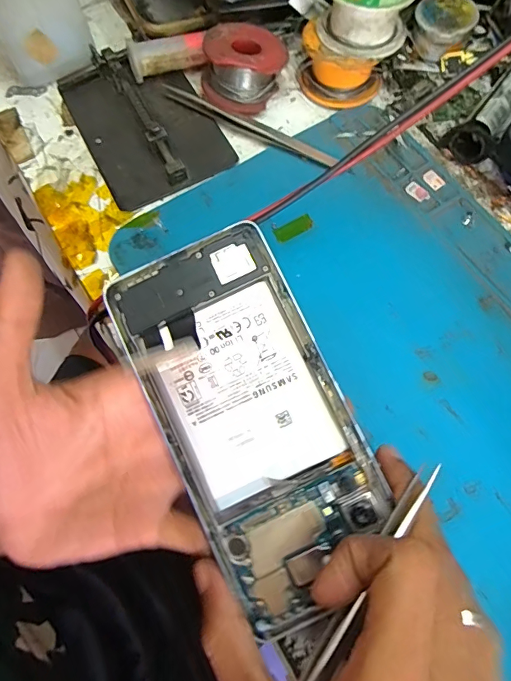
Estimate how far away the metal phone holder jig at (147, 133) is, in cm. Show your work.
Edges: (97, 54), (170, 196)
Actual size across the line of sight: about 10.1 cm
Size in the image = sqrt((170 - 97)^2 + (196 - 54)^2) = 160 px
Focal length: about 440 px
Distance = focal length * actual size / size in the image = 440 * 10.1 / 160 = 27.8 cm
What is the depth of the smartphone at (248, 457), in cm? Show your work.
Edges: (142, 266), (317, 619)
Actual size across the line of sight: about 16.2 cm
Size in the image = sqrt((317 - 142)^2 + (619 - 266)^2) = 394 px
Distance = focal length * actual size / size in the image = 440 * 16.2 / 394 = 18.1 cm
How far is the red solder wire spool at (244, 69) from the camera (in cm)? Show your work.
Edges: (244, 22), (244, 116)
Actual size across the line of sight: about 5.9 cm
Size in the image = 116 - 22 = 94 px
Distance = focal length * actual size / size in the image = 440 * 5.9 / 94 = 27.6 cm
